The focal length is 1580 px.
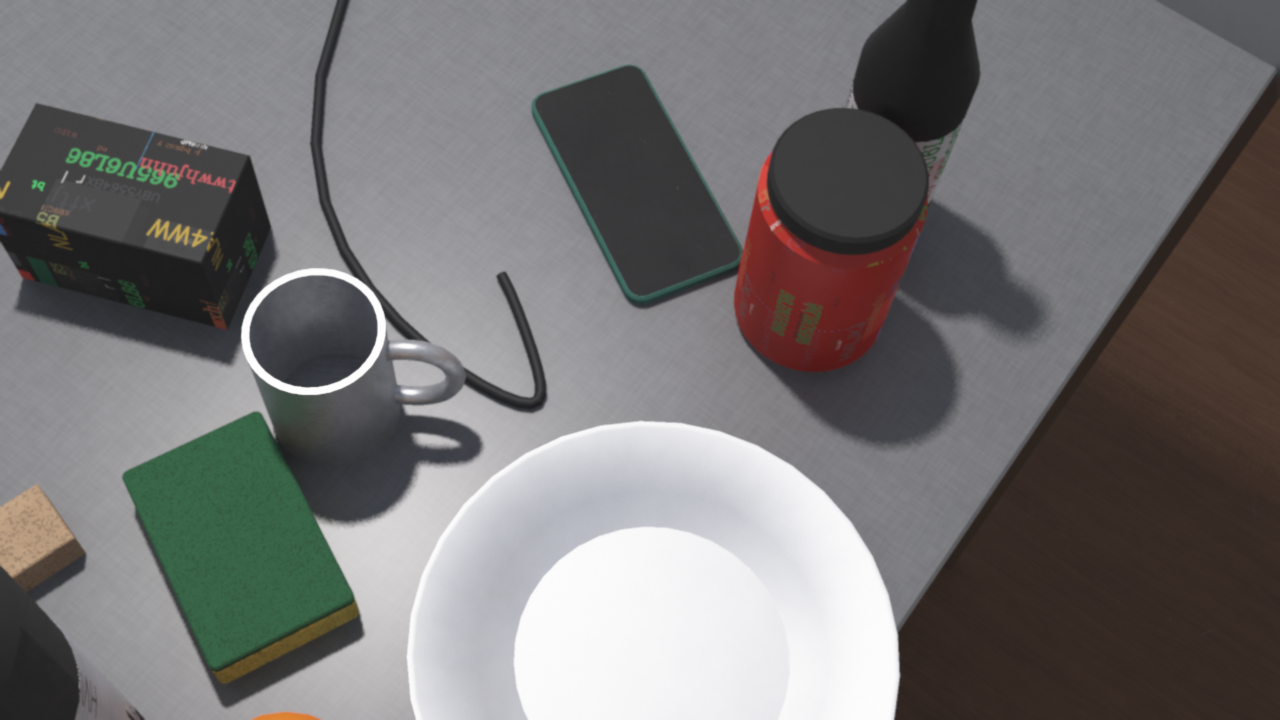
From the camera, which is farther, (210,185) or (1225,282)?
(1225,282)

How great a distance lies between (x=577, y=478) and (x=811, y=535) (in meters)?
0.122

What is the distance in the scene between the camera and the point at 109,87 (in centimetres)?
91.7

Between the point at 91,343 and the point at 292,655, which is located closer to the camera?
the point at 292,655

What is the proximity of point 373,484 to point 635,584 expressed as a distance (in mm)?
146

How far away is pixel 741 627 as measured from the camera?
788 mm

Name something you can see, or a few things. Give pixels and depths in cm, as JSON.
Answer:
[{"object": "phone", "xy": [636, 184], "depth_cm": 89.6}]

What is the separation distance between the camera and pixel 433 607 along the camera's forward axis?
0.766m

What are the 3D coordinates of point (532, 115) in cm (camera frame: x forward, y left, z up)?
(92.2, 6.3, 14.3)

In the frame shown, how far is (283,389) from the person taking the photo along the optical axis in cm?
74.0

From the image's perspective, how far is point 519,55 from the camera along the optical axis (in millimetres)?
943

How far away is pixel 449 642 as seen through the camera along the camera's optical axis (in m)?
0.764

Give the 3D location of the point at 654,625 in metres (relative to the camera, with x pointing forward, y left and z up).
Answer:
(0.786, -0.007, -0.132)

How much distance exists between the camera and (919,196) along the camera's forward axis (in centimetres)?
74.8

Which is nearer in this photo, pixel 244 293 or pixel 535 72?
pixel 244 293

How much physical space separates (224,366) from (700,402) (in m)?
0.255

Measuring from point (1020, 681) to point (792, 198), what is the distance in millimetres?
1137

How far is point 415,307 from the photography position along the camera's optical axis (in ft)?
2.832
